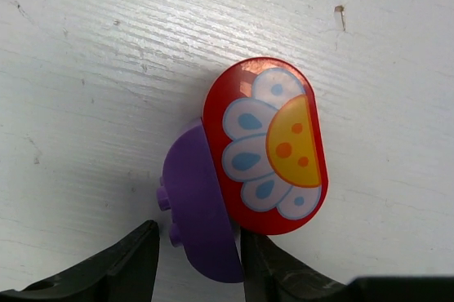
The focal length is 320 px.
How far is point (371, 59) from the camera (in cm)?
13.3
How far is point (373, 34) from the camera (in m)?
0.130
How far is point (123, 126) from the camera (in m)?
0.137
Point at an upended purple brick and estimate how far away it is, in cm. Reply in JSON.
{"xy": [200, 213], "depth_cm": 12.0}
